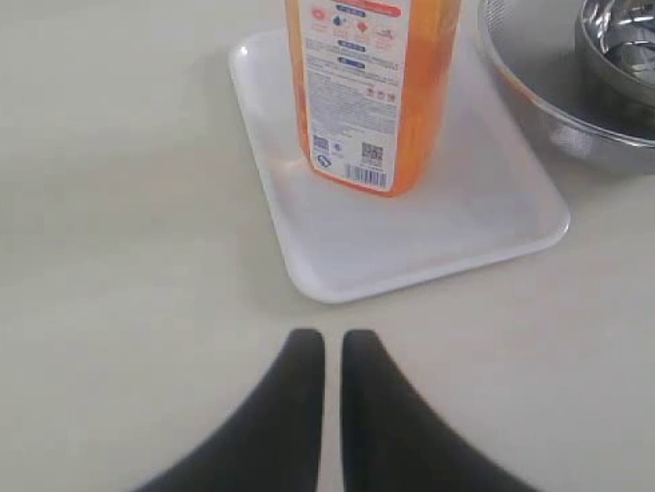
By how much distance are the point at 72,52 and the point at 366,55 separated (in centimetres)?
30.6

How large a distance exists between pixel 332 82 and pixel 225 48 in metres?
0.20

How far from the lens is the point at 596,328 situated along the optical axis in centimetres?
40.4

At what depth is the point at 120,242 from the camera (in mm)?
448

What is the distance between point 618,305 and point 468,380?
11.0 cm

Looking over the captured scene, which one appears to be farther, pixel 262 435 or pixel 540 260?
pixel 540 260

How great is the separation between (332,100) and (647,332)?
238mm

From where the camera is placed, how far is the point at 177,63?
0.54m

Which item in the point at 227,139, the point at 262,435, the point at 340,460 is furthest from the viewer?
the point at 227,139

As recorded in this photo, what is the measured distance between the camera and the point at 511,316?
16.17 inches

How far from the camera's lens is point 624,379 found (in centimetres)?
38.6

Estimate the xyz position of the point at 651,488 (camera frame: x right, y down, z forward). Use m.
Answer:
(0.172, 0.128, 0.353)

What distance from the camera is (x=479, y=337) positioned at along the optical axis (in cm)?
40.4

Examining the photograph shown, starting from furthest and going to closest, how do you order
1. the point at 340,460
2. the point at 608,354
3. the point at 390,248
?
the point at 390,248 → the point at 608,354 → the point at 340,460

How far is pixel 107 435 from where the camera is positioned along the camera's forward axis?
37.9cm

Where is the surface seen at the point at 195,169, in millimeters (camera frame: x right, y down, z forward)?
(-96, -56, 480)

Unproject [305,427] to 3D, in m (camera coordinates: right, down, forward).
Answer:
(-0.003, 0.022, 0.080)

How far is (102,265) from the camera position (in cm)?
43.9

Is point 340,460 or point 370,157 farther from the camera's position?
point 370,157

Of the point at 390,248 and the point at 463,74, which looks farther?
the point at 463,74

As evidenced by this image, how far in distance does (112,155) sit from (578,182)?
338 mm

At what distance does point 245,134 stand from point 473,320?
219 millimetres

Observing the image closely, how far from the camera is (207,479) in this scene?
0.07 m
